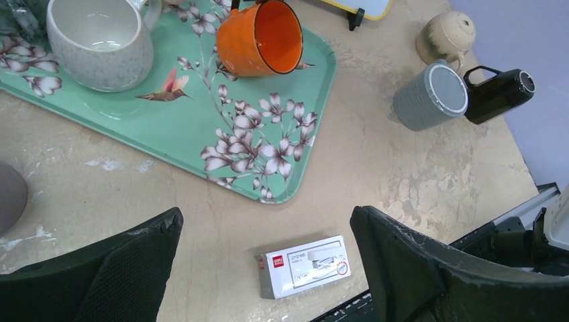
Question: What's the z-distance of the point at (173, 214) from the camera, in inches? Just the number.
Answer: 5.4

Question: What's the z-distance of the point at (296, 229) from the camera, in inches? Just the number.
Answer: 15.7

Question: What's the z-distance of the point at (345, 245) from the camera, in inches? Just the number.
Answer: 16.7

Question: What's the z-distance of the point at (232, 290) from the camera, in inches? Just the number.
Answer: 13.6

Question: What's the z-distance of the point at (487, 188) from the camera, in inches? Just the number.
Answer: 23.2

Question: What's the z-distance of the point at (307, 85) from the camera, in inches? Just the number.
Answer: 18.6

